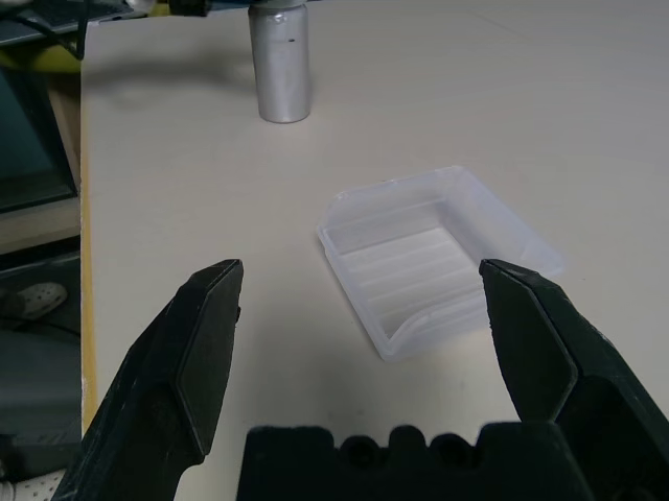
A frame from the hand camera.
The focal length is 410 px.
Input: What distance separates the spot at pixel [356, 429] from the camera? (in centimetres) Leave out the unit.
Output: 18.4
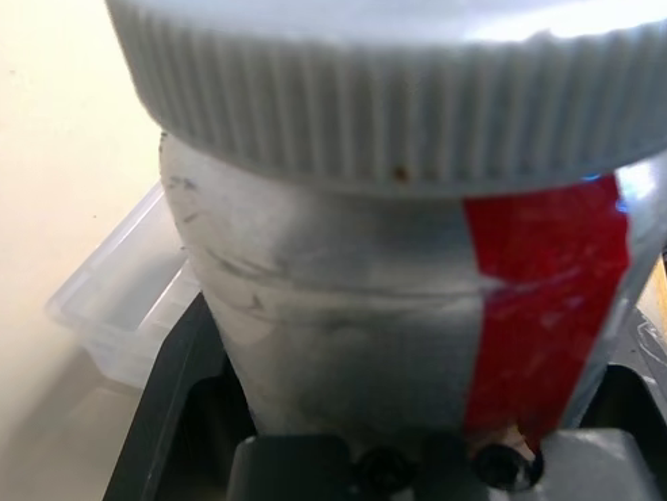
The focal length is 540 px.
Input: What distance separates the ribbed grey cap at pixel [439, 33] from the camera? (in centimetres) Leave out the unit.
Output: 4.3
